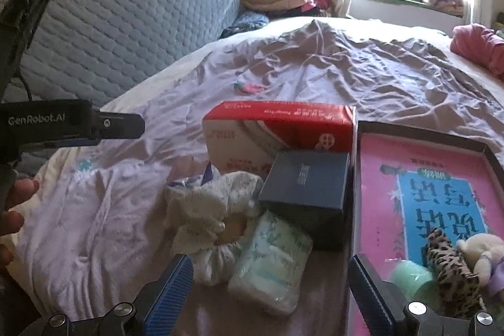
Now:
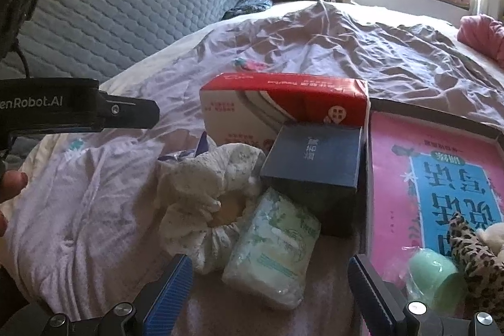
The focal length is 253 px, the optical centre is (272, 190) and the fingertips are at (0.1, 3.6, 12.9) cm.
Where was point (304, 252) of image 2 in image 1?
[298, 265]
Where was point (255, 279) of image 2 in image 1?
[255, 289]
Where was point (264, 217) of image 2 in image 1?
[262, 236]
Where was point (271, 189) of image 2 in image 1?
[268, 211]
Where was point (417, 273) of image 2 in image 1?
[396, 281]
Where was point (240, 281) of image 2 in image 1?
[243, 291]
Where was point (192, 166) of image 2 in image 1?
[199, 194]
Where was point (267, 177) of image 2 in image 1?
[265, 201]
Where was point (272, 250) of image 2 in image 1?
[270, 264]
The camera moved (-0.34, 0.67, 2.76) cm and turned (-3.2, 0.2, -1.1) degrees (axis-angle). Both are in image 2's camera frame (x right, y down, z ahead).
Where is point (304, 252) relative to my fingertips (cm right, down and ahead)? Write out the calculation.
Same point in image 1: (298, 265)
Lens distortion: small
With the camera's turn undone = (298, 265) rotated by (3.2, -0.2, 1.1) degrees = (295, 250)
Shift in x = 295 − 304 = -9 px, too small to triangulate
Depth by eye ≈ 17.3 cm
Right of the camera ≈ 2.2 cm
Down from the camera ≈ 4.4 cm
Offset = (right, down, depth) − fingertips = (2.2, 4.4, 17.3) − (0.1, 3.6, 12.9) = (2.1, 0.8, 4.4) cm
Between the fingers? no
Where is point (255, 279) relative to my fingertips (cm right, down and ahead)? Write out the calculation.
Same point in image 1: (255, 289)
Lens distortion: small
With the camera's turn undone = (255, 289) rotated by (3.2, -0.2, 1.1) degrees = (253, 273)
Shift in y = 273 − 279 = -6 px, too small to triangulate
Depth by eye ≈ 14.7 cm
Right of the camera ≈ -1.1 cm
Down from the camera ≈ 5.4 cm
Offset = (right, down, depth) − fingertips = (-1.1, 5.4, 14.7) − (0.1, 3.6, 12.9) = (-1.2, 1.8, 1.8) cm
Between the fingers? no
